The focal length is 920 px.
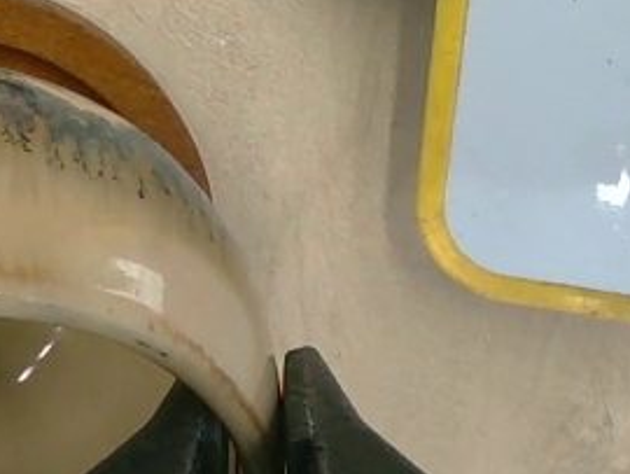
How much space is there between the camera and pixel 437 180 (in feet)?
0.633

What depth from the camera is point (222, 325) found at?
0.118 metres

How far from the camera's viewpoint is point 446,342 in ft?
0.811

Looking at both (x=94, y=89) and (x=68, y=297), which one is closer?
(x=68, y=297)

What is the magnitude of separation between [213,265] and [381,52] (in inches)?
3.83

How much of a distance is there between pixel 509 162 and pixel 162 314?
0.335ft

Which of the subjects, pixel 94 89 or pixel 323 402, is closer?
pixel 323 402

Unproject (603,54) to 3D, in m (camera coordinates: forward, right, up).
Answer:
(0.176, 0.054, 0.034)

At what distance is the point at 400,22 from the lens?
20.4 cm

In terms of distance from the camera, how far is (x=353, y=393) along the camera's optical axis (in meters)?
0.244

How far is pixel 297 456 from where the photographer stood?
0.326 ft

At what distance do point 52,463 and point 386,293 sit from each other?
0.097 m

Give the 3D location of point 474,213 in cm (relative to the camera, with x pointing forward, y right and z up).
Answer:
(19.4, 3.3, 0.5)

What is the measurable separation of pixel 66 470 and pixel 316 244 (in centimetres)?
8.2

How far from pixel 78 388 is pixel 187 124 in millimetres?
61

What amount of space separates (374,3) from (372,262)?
0.207 ft

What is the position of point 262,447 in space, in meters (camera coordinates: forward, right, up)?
(0.119, -0.007, -0.028)

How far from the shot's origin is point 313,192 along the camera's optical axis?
215mm

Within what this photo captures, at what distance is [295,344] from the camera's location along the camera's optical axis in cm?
23.1

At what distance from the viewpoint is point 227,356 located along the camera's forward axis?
116 millimetres
